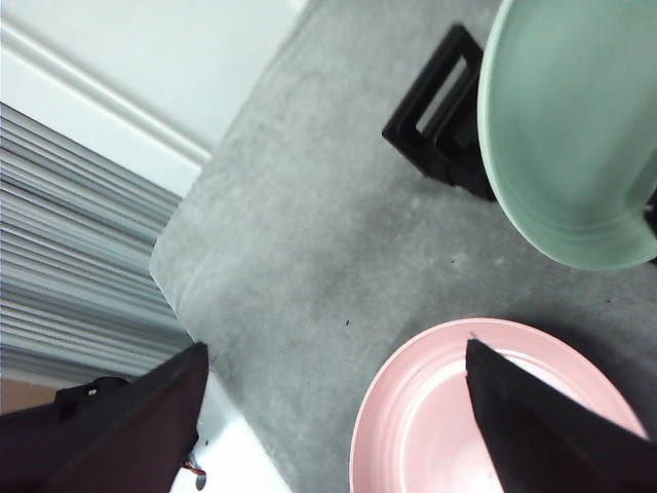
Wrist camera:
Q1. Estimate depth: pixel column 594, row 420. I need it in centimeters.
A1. 8.1cm

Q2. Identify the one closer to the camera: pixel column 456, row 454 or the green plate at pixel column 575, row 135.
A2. the green plate at pixel column 575, row 135

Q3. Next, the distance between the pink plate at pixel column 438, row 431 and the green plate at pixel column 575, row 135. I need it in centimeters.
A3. 22.5cm

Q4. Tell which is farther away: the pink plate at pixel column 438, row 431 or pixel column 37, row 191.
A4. pixel column 37, row 191

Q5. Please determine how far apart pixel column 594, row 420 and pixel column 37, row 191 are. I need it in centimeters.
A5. 153.4cm

